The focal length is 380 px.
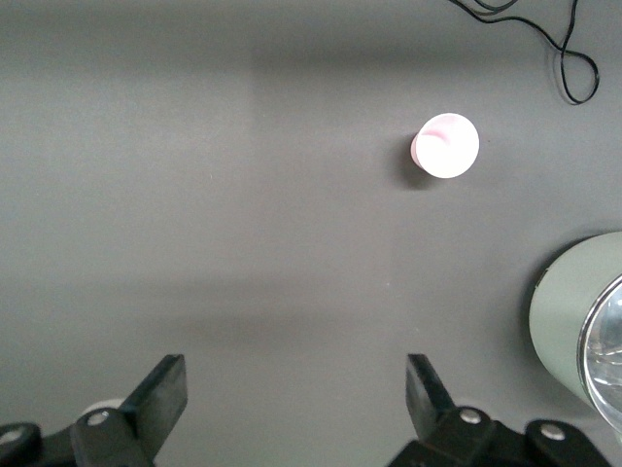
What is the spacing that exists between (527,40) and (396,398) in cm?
55.9

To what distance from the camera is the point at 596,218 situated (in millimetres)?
543

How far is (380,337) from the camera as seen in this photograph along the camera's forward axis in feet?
1.917

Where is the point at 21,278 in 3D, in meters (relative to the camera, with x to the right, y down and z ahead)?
(-0.467, 0.070, 0.596)

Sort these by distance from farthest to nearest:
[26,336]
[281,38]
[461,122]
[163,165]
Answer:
1. [26,336]
2. [163,165]
3. [281,38]
4. [461,122]

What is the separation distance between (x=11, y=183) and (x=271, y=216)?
0.407 meters

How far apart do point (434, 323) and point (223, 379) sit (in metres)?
0.349

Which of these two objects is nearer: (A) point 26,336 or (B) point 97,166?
(B) point 97,166

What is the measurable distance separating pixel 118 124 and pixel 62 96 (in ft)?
0.298

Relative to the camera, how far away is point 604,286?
436 mm

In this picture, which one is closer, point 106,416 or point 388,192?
point 106,416

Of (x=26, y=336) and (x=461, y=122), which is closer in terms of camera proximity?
(x=461, y=122)

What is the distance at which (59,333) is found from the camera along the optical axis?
60.8cm

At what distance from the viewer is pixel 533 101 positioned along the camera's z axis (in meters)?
0.523

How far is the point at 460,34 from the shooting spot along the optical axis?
51.5 centimetres

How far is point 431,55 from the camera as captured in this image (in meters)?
0.521

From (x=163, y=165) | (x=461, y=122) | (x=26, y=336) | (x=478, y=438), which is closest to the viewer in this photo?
(x=478, y=438)

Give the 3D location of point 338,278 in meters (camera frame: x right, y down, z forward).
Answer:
(0.038, 0.066, 0.573)

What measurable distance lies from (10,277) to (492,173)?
0.763 m

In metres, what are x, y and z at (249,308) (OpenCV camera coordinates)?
(-0.100, 0.115, 0.587)

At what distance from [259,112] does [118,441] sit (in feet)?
1.650

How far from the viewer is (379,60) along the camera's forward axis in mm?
524

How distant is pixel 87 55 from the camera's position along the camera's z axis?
541 mm
